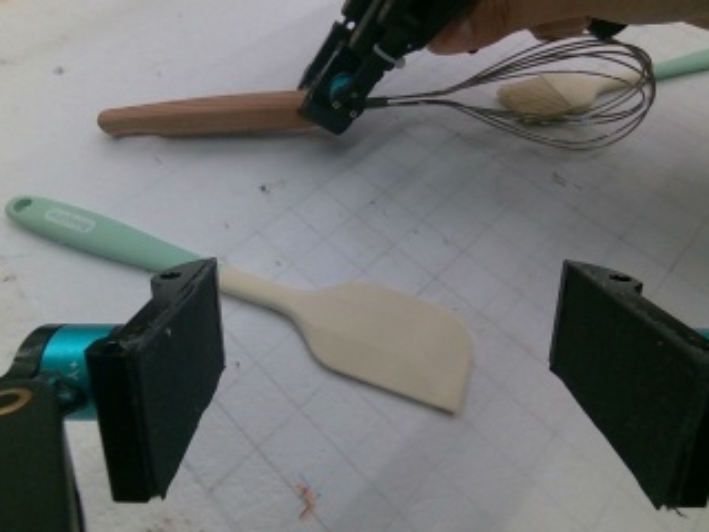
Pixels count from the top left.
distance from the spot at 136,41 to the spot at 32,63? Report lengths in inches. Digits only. 2.4
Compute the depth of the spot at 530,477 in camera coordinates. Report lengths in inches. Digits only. 6.4
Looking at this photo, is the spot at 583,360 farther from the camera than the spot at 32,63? No
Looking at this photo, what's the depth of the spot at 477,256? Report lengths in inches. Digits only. 8.4
